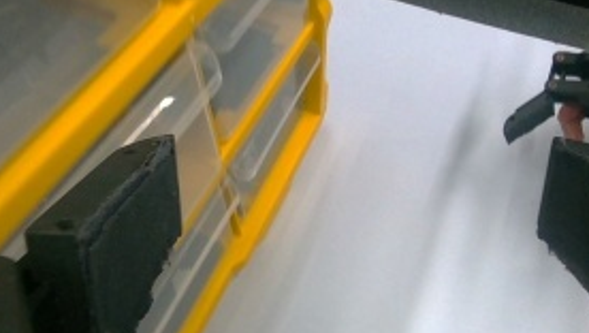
Of the surface at <476, 7> and the surface at <69, 88>, which sits deeper in the scene?
[a] the surface at <69, 88> [b] the surface at <476, 7>
=> b
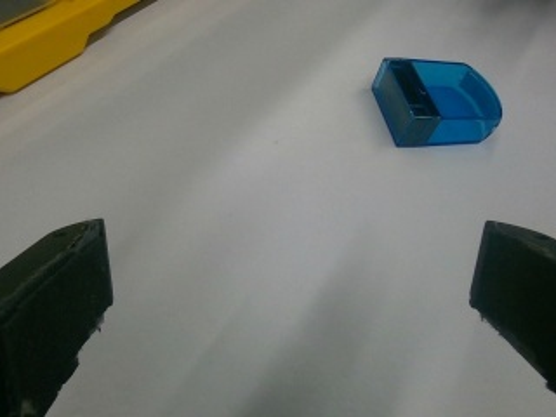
Of the surface at <463, 337> and the surface at <231, 134>, which sits deeper in the scene?
[a] the surface at <463, 337> [b] the surface at <231, 134>
=> b
